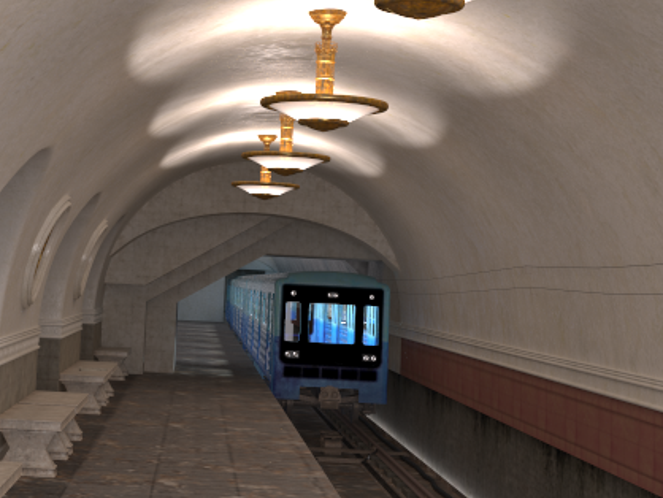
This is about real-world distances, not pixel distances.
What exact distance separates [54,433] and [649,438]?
5146mm

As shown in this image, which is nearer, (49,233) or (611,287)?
(611,287)

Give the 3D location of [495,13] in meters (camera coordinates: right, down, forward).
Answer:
(1.16, -1.67, 10.04)

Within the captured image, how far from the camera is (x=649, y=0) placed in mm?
8243

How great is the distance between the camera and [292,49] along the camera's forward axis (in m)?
13.0

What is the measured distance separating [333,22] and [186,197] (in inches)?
571

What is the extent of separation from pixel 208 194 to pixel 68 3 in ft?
58.0

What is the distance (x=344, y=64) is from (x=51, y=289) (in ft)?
21.9

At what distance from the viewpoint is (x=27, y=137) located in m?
10.0

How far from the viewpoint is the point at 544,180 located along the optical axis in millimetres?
13487

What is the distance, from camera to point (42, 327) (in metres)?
18.6

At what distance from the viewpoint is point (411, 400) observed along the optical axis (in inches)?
1012

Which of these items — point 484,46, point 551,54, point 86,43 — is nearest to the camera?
point 86,43

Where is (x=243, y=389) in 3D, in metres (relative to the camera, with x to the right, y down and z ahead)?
(-1.53, 2.41, 24.55)

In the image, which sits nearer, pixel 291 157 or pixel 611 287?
pixel 611 287

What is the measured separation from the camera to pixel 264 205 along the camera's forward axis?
25.4 m

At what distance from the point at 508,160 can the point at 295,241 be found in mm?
14045

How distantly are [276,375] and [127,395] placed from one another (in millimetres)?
5233

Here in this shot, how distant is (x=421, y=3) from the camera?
617 cm

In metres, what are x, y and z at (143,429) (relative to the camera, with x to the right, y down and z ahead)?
(-2.30, 2.19, 17.29)

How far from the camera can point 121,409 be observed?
64.0ft

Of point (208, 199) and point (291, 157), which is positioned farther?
point (208, 199)

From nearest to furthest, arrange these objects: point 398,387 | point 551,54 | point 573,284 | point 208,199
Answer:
point 551,54 → point 573,284 → point 208,199 → point 398,387
